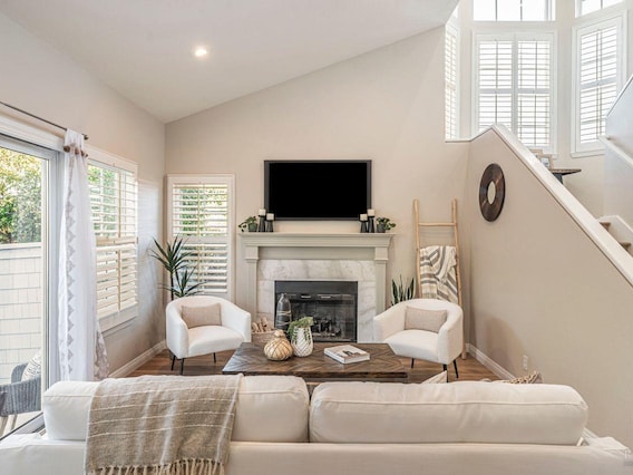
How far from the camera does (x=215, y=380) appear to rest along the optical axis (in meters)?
1.44

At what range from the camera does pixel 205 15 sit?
9.86ft

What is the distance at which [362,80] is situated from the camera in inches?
191

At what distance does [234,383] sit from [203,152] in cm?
396

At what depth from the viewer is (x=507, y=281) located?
3776 mm

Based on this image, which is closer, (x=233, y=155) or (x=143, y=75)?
(x=143, y=75)

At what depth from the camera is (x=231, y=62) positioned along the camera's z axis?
394 cm

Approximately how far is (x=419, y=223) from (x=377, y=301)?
1.09 m

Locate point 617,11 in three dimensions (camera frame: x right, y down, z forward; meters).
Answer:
(3.87, -2.90, 5.05)

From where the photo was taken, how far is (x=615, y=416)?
89.6 inches

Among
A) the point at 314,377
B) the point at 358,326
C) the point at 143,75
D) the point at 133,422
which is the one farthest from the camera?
the point at 358,326

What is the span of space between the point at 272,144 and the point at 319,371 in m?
3.09

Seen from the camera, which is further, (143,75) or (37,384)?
(143,75)

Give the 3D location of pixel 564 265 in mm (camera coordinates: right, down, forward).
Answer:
(1786, 205, 2832)

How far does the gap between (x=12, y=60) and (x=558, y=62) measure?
620 centimetres

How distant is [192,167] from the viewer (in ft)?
16.1

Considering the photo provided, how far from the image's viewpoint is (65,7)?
2436mm

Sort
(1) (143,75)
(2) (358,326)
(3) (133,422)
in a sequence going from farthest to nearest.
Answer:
(2) (358,326) > (1) (143,75) > (3) (133,422)

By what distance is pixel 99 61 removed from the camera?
3.20 m

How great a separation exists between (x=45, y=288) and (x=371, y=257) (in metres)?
3.30

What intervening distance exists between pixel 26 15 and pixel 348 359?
3.07 metres

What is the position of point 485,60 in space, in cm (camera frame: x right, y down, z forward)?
(236, -247, 549)

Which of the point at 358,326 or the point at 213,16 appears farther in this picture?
the point at 358,326
